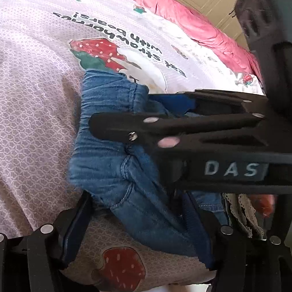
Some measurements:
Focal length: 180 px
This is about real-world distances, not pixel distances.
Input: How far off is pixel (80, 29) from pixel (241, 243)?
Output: ~30.1 cm
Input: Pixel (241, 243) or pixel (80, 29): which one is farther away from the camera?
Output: Pixel (80, 29)
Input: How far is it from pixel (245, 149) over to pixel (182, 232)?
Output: ~7.7 cm
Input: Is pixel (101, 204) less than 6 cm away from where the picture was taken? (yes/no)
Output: No
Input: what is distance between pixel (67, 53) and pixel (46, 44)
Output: ~3.0 cm
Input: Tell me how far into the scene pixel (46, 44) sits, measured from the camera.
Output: ~14.6 cm
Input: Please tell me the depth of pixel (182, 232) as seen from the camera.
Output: ~10.7 cm
